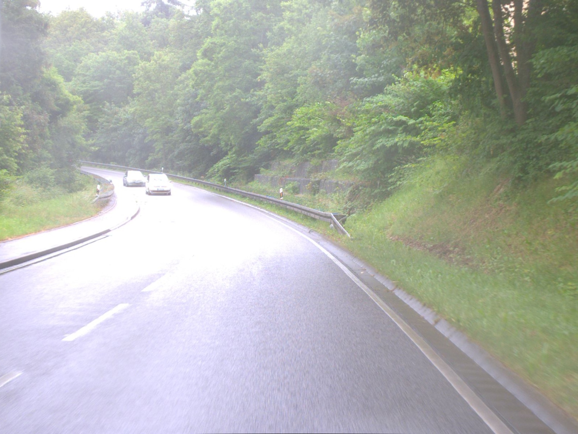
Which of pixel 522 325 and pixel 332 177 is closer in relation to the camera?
pixel 522 325

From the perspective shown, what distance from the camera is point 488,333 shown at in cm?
1204

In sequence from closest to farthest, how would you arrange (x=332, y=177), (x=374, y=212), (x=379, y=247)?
(x=379, y=247), (x=374, y=212), (x=332, y=177)

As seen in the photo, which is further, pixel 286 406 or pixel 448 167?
pixel 448 167

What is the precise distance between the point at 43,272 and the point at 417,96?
79.3 ft

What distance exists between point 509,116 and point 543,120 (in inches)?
39.2

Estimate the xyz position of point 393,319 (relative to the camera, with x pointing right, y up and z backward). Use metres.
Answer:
(1.24, -1.21, -14.68)

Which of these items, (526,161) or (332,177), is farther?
(332,177)

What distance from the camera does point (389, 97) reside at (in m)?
45.4

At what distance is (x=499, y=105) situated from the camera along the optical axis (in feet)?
104

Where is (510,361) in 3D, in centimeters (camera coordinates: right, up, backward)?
(191, -124, -1068)

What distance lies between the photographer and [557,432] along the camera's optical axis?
26.2 feet

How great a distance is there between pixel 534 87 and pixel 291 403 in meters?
22.1

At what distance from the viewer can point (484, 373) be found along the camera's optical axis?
10529 mm

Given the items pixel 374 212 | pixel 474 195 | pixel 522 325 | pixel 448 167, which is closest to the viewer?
pixel 522 325

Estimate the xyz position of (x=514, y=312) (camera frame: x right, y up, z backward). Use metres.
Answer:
(2.50, -1.05, -13.71)

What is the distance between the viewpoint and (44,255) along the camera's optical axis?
26052 millimetres

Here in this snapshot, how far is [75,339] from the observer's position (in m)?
12.5

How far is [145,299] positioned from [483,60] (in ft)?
52.9

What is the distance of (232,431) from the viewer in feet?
26.0

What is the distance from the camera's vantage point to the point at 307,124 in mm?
70306

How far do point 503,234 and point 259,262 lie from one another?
5489 mm

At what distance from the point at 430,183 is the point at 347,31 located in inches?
645
